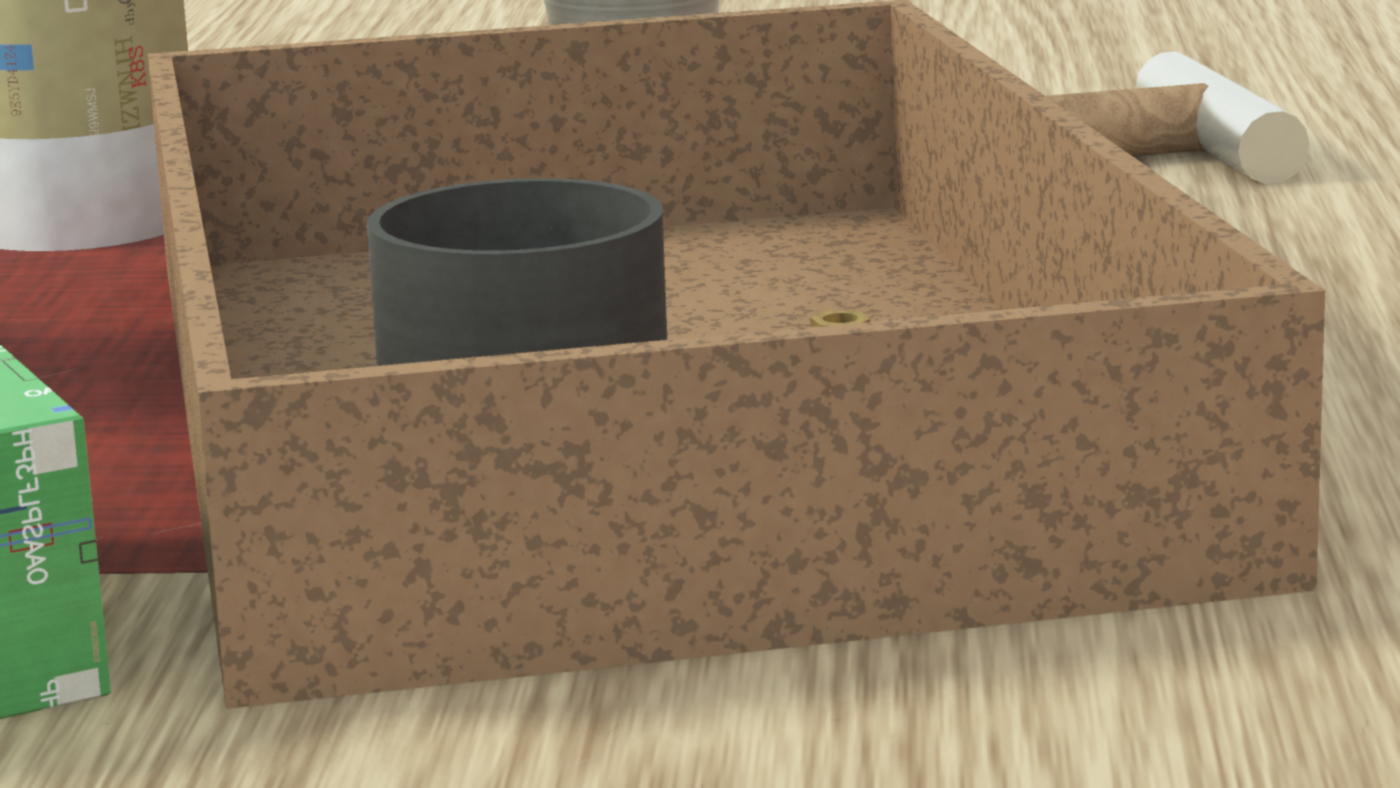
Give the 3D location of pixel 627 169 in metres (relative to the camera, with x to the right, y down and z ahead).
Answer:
(-0.025, -0.077, 1.072)

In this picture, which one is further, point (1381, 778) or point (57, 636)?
point (57, 636)

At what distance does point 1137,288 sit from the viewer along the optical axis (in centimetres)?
83.8

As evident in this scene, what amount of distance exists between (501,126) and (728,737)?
0.42m

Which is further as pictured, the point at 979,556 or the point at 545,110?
the point at 545,110

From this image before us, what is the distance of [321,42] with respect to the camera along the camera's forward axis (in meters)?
1.04

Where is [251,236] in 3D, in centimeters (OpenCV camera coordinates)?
(-15.1, -5.3, 105.3)

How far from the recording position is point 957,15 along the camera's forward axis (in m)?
1.44

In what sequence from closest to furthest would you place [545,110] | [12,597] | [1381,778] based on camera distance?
[1381,778], [12,597], [545,110]

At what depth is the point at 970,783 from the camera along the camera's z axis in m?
0.65

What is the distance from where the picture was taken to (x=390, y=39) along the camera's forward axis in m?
1.04

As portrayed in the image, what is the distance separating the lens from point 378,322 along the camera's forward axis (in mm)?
767

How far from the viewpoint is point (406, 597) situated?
0.70 m

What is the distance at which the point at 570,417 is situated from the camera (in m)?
0.70

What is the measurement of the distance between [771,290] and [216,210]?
0.19 metres

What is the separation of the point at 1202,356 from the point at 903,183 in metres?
0.36

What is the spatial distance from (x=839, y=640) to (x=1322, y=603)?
11.7 centimetres

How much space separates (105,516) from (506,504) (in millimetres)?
170

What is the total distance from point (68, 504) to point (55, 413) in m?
0.02

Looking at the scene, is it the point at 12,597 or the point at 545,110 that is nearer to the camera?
the point at 12,597

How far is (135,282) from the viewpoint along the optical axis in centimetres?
104.7

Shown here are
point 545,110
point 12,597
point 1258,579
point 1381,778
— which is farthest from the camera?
point 545,110

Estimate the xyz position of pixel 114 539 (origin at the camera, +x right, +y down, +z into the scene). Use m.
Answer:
(-0.152, 0.038, 0.811)
